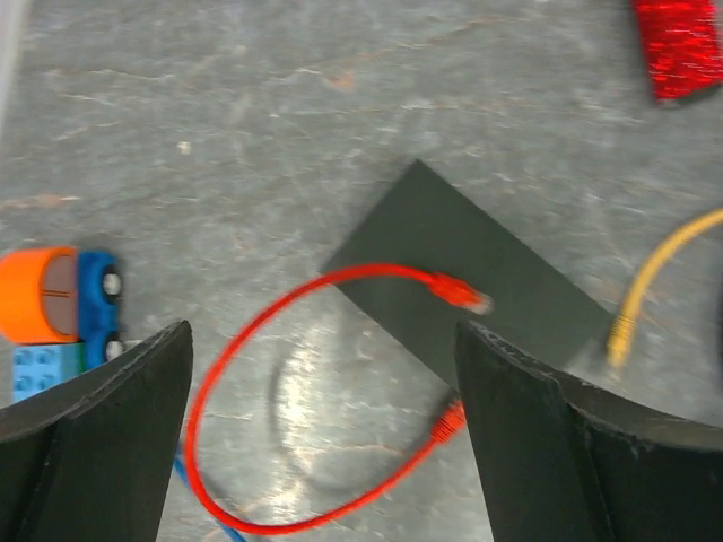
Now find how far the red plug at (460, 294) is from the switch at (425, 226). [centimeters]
~5.0 centimeters
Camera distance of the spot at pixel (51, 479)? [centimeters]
6.9 centimeters.
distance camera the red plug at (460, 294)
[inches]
About 11.9 inches.
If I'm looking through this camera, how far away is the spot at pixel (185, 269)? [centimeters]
About 35.1 centimeters.
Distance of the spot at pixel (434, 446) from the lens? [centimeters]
That's 32.4 centimeters.
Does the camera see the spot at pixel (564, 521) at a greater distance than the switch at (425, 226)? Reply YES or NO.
NO.
